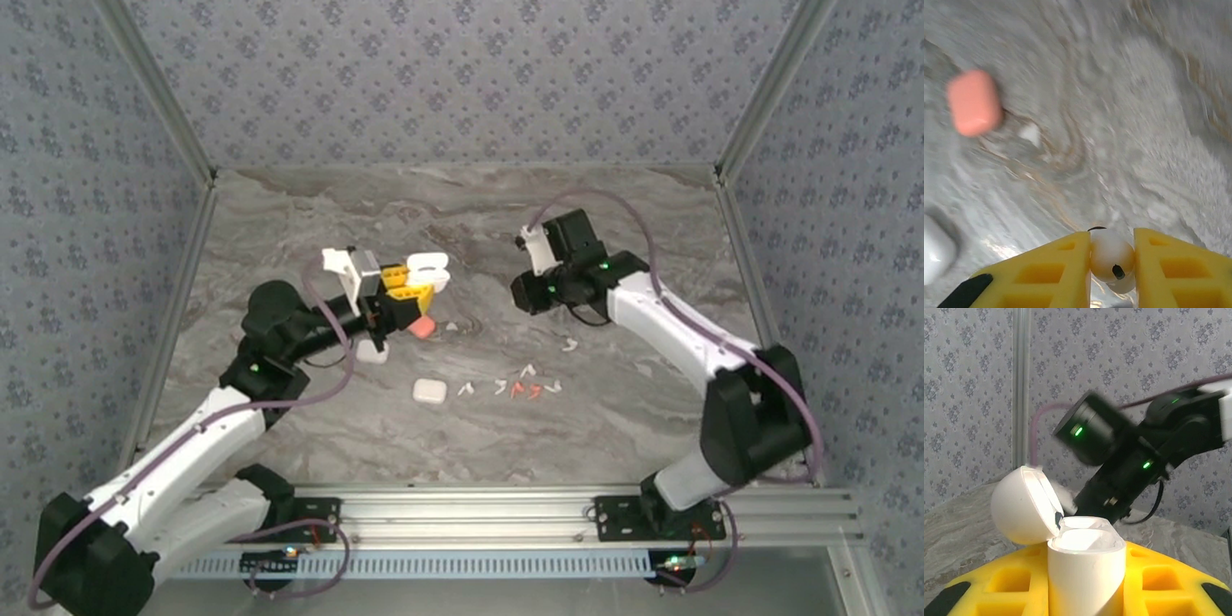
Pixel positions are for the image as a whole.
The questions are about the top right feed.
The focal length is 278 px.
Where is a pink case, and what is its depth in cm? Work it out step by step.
Position in the image: (974, 103)
Edge pixels: (965, 72), (983, 133)
Apparent span = √((983 − 965)² + (133 − 72)²) = 64 px
Physical span ≈ 6.0 cm
Distance = focal length × physical span ÷ apparent span = 278 × 6.0 ÷ 64 = 26.1 cm
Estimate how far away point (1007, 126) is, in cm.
25.7
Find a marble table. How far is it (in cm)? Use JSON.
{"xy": [1200, 110], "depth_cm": 22.1}
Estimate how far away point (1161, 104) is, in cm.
22.8
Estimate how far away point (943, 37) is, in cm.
29.0
